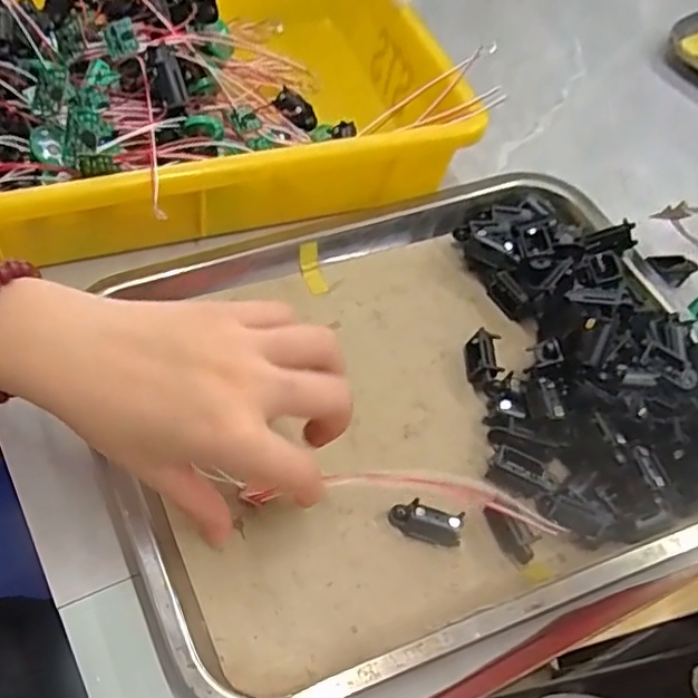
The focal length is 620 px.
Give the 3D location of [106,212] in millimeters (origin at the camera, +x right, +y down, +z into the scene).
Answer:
(-142, -76, 360)

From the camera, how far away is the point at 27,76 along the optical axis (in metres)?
0.40

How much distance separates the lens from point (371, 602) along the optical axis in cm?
29.4

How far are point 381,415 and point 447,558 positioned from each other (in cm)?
8.7

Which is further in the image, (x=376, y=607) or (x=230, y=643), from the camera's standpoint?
(x=376, y=607)

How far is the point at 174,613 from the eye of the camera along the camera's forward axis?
0.25 metres

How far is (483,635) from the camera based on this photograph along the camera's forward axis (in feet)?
0.90

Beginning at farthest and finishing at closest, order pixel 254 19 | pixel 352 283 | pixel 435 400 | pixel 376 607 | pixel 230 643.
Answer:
pixel 254 19, pixel 352 283, pixel 435 400, pixel 376 607, pixel 230 643

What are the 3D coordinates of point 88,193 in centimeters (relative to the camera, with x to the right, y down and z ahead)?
(-14.5, -8.2, 34.4)

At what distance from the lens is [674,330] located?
1.334ft

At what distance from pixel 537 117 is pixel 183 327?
0.40 meters

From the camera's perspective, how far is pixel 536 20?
644 millimetres

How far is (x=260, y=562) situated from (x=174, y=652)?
65 mm

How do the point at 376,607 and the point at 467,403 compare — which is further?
the point at 467,403

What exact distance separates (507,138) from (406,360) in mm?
234

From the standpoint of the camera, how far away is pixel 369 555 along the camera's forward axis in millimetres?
308

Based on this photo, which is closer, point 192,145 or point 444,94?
point 192,145

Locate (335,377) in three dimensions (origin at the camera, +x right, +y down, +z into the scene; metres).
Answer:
(-0.008, 0.014, 0.266)

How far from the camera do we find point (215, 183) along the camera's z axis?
376 mm

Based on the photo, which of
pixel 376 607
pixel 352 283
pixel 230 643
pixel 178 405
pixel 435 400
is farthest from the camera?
pixel 352 283

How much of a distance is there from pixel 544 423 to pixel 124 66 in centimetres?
33.3

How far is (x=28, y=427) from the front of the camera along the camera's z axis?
0.30m

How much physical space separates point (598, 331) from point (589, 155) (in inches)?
8.61
